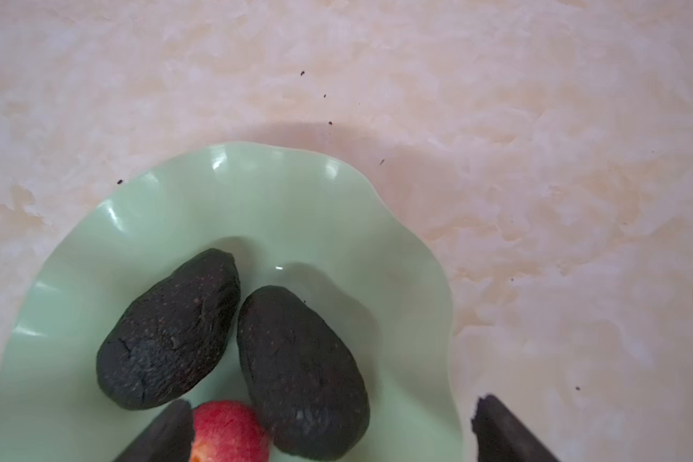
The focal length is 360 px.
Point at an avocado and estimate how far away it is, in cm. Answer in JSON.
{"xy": [164, 344], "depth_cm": 18.5}
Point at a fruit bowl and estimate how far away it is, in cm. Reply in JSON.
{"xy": [282, 207], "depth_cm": 21.9}
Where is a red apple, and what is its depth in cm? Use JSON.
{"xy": [228, 460], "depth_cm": 16.7}
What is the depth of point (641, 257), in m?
0.226
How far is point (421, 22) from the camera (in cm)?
31.4
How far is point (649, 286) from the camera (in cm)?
21.9
